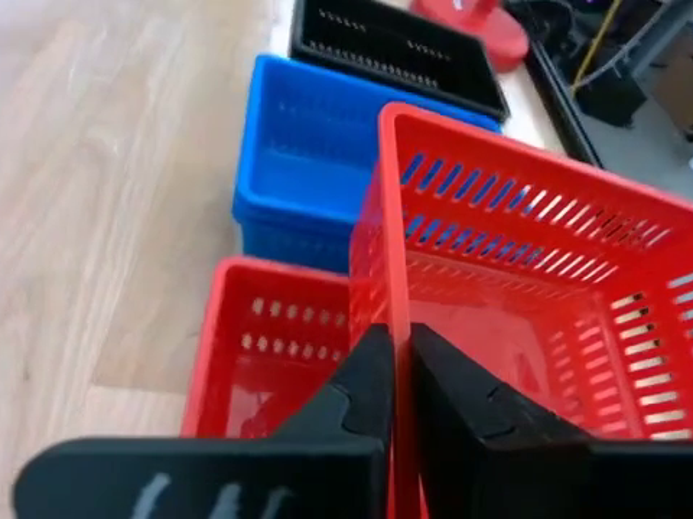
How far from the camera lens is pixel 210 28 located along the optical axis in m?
0.383

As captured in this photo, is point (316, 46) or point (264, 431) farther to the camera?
point (316, 46)

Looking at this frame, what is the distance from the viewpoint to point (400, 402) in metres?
0.090

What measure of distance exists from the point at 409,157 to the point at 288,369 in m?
0.110

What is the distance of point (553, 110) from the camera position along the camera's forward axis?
49.0 cm

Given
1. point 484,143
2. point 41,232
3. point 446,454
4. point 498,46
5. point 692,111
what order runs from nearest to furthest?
point 446,454 < point 484,143 < point 41,232 < point 498,46 < point 692,111

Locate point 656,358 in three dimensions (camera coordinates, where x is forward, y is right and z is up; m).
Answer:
(0.185, 0.124, -0.040)

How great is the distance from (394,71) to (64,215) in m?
0.277

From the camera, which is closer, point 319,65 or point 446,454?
point 446,454

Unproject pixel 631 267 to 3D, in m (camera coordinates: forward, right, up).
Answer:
(0.196, 0.121, -0.003)

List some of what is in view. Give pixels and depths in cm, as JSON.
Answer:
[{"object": "red basket", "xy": [565, 302], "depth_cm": 20.2}]

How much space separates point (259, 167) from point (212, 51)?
14.3cm

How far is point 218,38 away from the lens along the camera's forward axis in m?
0.379

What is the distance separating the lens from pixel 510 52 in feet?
1.683

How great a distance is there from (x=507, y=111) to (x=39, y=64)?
304mm

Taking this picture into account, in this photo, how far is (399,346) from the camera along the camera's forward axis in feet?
0.309

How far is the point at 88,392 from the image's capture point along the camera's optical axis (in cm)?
18.9

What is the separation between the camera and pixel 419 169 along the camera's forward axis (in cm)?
15.7
